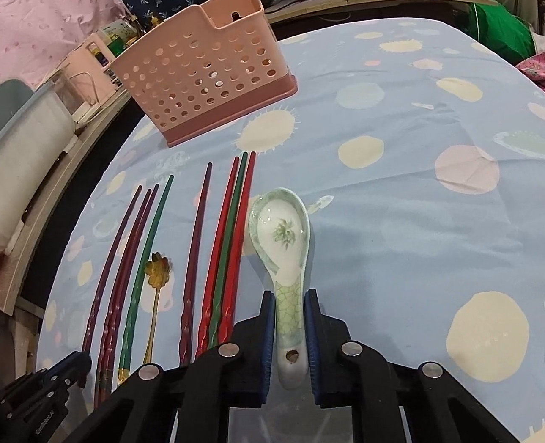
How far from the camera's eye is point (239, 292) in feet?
0.510

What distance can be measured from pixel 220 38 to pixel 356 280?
253 millimetres

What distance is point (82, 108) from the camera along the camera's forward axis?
22.52 inches

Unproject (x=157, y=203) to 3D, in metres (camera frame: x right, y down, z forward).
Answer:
(-0.120, -0.019, 0.255)

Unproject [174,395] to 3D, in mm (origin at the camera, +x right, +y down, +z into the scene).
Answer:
(-30, 51, 62)

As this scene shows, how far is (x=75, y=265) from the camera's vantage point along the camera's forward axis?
10.94 inches

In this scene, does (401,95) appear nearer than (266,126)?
Yes

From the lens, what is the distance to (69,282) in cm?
26.2

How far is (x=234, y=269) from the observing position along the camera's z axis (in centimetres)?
16.4

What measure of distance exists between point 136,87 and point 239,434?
0.343 meters

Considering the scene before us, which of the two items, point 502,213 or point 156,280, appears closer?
point 502,213

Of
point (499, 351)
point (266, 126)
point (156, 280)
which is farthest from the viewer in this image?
point (266, 126)

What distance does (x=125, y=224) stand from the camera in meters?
0.264

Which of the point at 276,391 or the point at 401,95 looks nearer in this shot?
the point at 276,391

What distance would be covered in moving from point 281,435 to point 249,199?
0.526 feet

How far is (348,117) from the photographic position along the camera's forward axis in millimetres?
208

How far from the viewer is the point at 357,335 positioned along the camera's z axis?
114mm

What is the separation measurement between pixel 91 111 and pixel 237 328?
2.525ft

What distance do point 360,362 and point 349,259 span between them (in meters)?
0.077

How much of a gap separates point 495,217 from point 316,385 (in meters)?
0.135

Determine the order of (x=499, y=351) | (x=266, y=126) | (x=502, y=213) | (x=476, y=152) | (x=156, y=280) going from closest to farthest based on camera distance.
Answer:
(x=499, y=351), (x=502, y=213), (x=476, y=152), (x=156, y=280), (x=266, y=126)

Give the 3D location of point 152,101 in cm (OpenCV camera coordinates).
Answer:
(-14.8, -14.6, 27.2)

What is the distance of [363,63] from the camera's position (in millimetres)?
262
